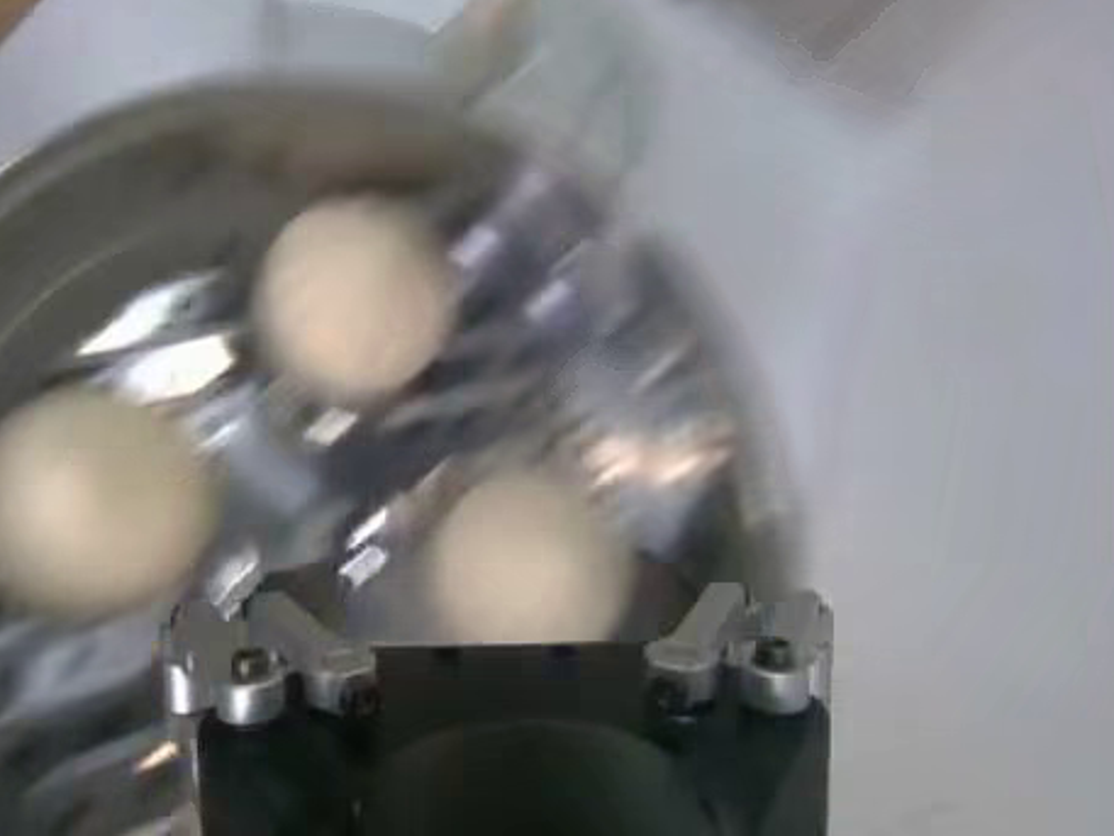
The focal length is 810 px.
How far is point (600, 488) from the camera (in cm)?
32.3
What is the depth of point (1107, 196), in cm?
59.4
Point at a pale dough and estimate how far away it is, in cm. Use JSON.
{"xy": [91, 500], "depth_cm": 23.3}
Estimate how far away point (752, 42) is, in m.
0.682
